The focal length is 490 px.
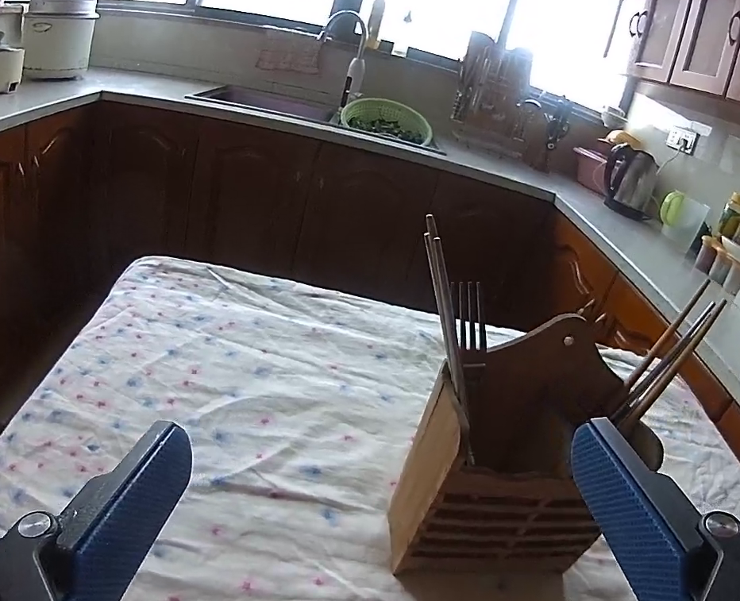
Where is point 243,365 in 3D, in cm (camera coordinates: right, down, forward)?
(-11.9, 6.1, 44.9)

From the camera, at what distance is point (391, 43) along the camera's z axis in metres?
1.703

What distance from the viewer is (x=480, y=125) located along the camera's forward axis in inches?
64.91

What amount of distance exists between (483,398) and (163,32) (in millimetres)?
1979

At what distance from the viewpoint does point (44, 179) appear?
1.072m

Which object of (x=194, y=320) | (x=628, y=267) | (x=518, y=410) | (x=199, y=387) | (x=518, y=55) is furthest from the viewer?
(x=518, y=55)

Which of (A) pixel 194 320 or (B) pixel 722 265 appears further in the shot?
(B) pixel 722 265

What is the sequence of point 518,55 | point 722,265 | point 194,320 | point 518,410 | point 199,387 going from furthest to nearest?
point 518,55, point 722,265, point 194,320, point 199,387, point 518,410

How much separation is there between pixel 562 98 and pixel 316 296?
143.0 centimetres

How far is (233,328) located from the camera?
0.493 metres

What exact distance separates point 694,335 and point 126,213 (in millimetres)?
1516

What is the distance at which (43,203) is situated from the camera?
1100mm

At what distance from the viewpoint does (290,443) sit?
38.0cm

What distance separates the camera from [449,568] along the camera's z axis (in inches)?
11.75

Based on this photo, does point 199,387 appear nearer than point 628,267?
Yes

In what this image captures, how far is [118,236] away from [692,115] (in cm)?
207.4

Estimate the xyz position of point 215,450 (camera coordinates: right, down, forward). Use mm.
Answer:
(-118, 115, 352)

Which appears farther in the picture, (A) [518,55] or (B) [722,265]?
(A) [518,55]

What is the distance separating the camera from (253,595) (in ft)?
0.844

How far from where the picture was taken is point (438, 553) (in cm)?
28.6

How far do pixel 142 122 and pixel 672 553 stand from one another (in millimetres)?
1509

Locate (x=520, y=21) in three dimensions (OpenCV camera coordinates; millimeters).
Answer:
(639, -1184, 1772)

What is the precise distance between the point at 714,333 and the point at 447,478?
0.745 m
